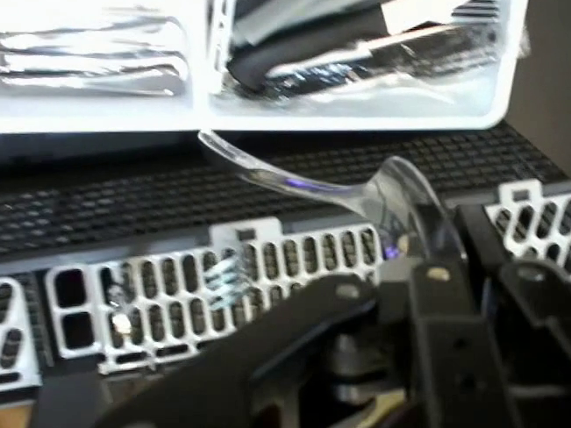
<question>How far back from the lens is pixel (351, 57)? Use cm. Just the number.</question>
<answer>44.6</answer>
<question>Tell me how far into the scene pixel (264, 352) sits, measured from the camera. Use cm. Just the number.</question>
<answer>10.6</answer>
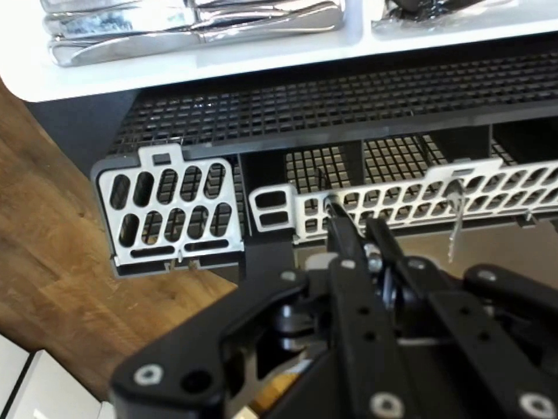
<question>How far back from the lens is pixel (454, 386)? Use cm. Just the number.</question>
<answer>8.3</answer>
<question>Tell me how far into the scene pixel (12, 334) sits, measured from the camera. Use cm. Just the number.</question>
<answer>174.8</answer>
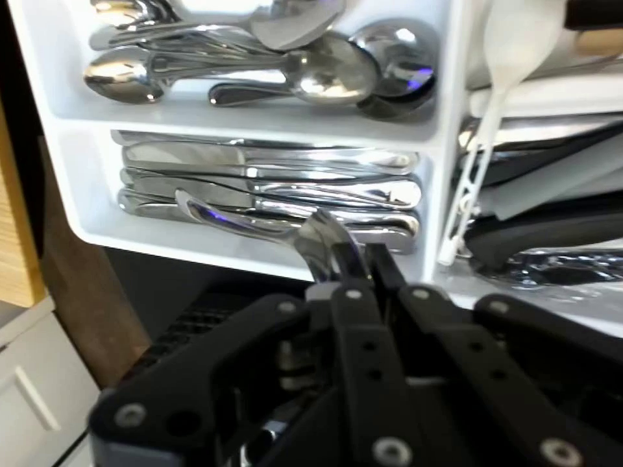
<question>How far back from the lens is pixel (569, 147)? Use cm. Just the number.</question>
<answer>26.0</answer>
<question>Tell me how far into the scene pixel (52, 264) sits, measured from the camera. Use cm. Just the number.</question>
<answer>167.8</answer>
